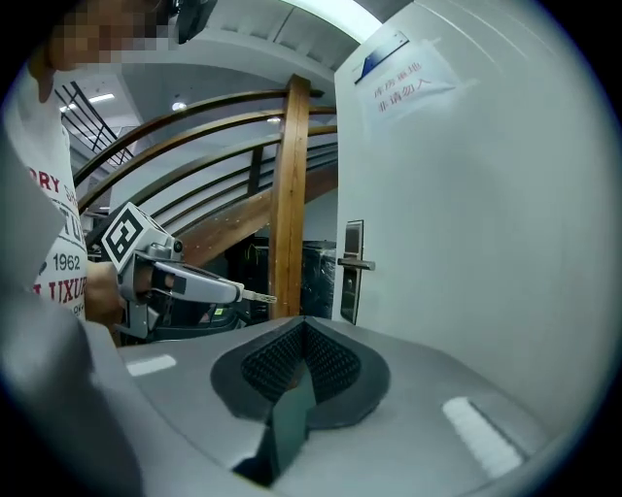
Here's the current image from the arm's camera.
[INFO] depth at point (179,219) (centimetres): 158.9
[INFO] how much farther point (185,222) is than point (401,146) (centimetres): 133.4
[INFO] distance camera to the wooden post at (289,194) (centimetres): 78.1
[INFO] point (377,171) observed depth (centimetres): 37.9
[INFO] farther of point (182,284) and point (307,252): point (307,252)
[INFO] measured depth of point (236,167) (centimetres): 197.6
